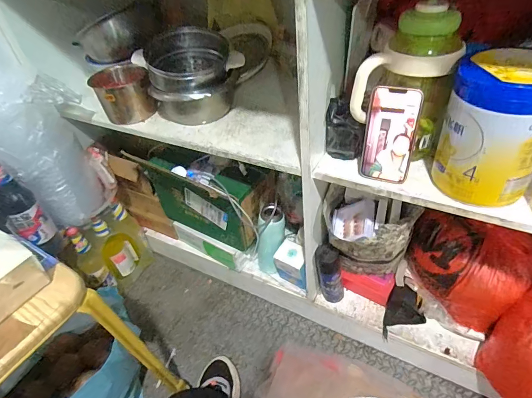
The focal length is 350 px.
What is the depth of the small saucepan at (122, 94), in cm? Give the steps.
Edge pixels: (113, 65), (131, 124)
True size across the line of sight ≈ 14.5 cm
Size in the image = √((131 - 113)² + (124 - 65)²) = 62 px
Distance = focal length · true size / size in the image = 350 · 14.5 / 62 = 81.9 cm
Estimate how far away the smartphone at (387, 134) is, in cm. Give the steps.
Edge pixels: (399, 87), (380, 180)
True size across the line of sight ≈ 14.6 cm
Size in the image = √((399 - 380)² + (180 - 87)²) = 95 px
Distance = focal length · true size / size in the image = 350 · 14.6 / 95 = 53.8 cm
